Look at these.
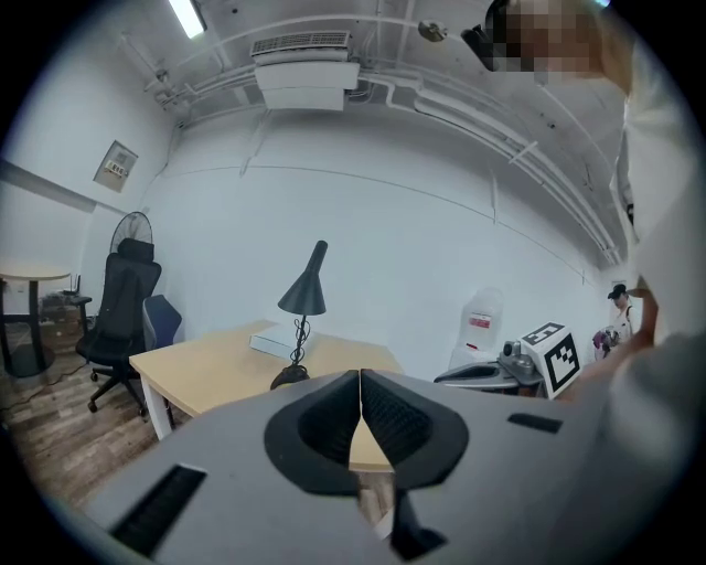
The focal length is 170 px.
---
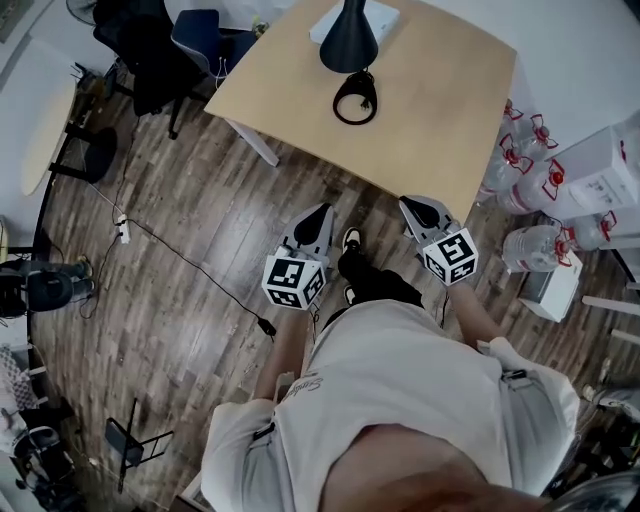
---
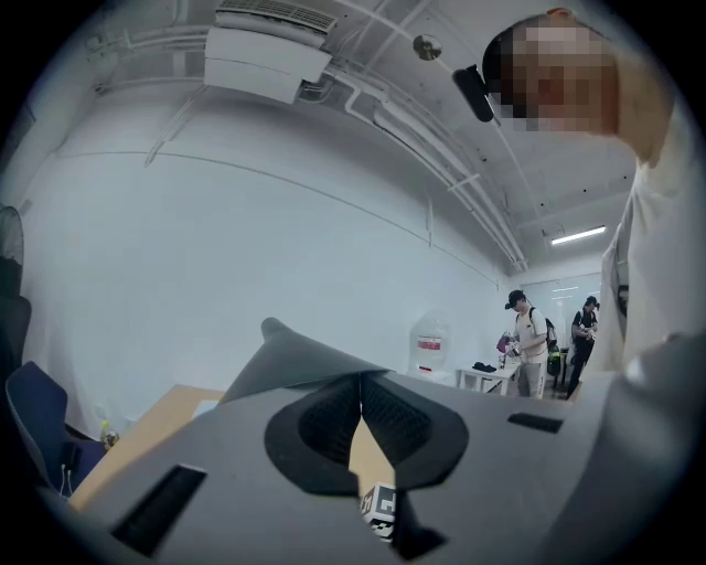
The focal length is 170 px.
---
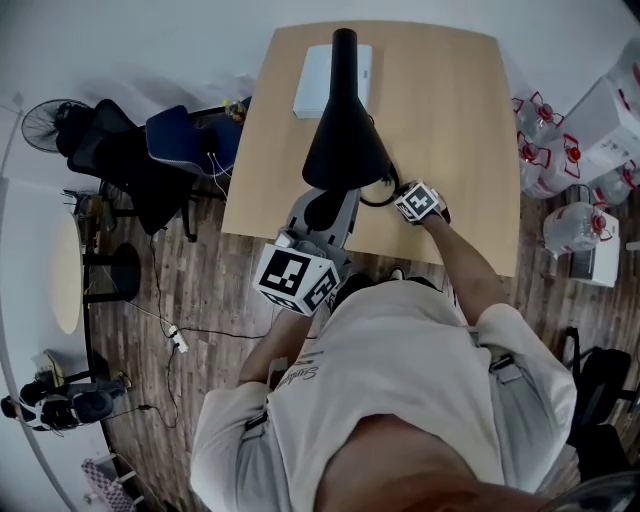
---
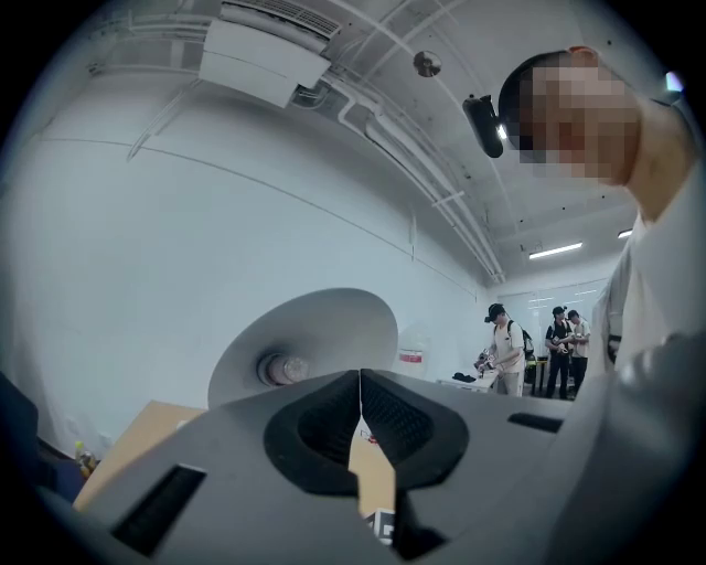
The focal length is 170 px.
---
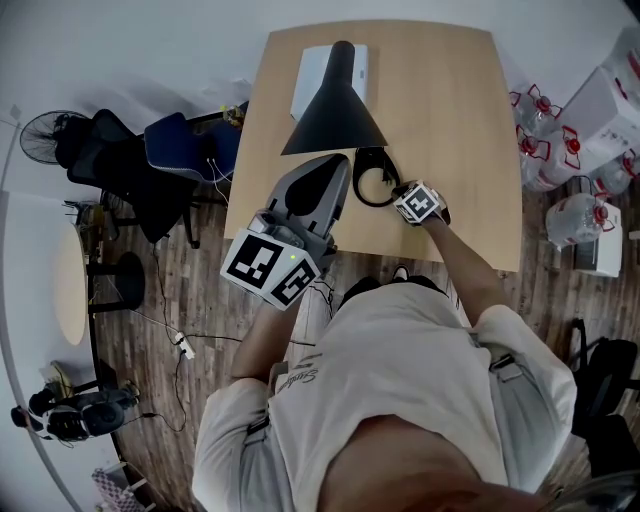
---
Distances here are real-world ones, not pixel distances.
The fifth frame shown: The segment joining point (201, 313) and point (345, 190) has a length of 1382 mm.
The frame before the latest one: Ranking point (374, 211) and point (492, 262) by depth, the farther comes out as point (492, 262).
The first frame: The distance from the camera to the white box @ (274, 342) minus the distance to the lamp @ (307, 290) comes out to 210 mm.
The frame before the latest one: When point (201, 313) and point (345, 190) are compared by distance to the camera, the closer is point (201, 313).
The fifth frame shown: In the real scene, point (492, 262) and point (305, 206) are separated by 3845 mm, point to point.
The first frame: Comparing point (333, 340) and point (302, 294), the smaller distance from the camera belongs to point (302, 294).
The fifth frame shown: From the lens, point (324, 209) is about 1188 mm away.
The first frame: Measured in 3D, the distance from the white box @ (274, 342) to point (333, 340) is 531 mm.
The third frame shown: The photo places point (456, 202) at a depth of 2329 mm.
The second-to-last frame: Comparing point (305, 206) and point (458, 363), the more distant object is point (458, 363).
